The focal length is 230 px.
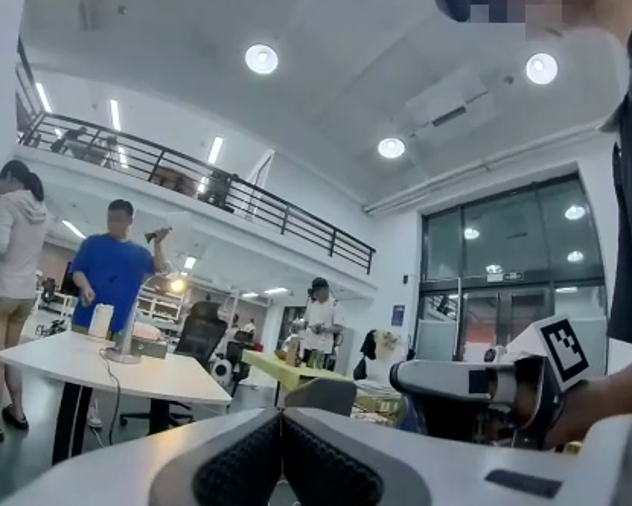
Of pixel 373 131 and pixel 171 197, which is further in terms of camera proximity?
pixel 373 131

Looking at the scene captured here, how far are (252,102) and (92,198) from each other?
3505 millimetres

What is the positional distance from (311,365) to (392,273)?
3.72 metres

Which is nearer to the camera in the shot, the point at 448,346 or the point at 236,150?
the point at 448,346

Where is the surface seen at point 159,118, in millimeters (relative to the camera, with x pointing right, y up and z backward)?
(-3579, 3451, -4540)

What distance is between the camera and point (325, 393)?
1076 millimetres

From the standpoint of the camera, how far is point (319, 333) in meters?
2.49

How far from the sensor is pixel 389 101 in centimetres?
415.0

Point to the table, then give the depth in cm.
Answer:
(96, 361), 48.4 cm

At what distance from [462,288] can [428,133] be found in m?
3.00

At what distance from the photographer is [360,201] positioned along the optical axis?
20.196 ft

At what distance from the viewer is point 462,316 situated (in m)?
3.91

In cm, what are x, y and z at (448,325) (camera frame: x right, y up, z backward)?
(258.5, -128.8, -406.0)

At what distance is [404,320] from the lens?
14.874ft

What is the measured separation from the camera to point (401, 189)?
5.60 m

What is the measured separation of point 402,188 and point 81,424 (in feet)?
20.89

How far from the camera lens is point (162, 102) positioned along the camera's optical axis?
164.48 inches

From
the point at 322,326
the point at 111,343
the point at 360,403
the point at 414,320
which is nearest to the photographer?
the point at 111,343
